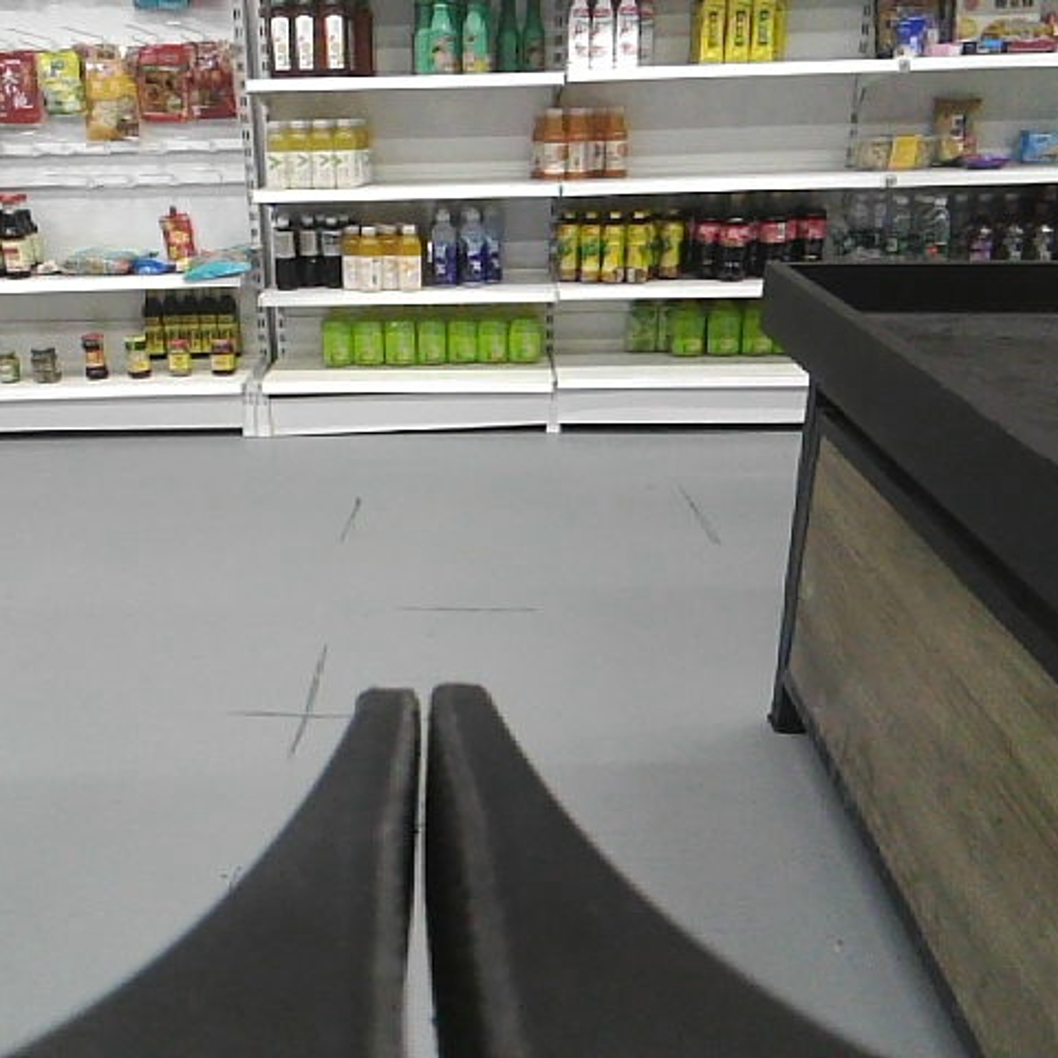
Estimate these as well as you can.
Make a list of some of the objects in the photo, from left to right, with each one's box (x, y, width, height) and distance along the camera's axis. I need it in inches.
- small glass jar: [31, 346, 31, 38]; 129.4 in
- small glass jar: [82, 333, 28, 48]; 130.4 in
- small glass jar: [123, 335, 29, 44]; 130.0 in
- red snack bag: [137, 44, 57, 77]; 128.3 in
- small glass jar: [168, 337, 24, 40]; 131.3 in
- red snack bag: [192, 42, 46, 77]; 128.0 in
- small glass jar: [209, 339, 29, 36]; 130.9 in
- white store shelf: [251, 179, 309, 26]; 121.0 in
- white store shelf: [260, 355, 293, 81]; 126.8 in
- white store shelf: [260, 282, 298, 27]; 124.5 in
- white store shelf: [555, 353, 252, 75]; 124.6 in
- white store shelf: [555, 280, 208, 22]; 123.6 in
- white store shelf: [560, 168, 328, 30]; 120.2 in

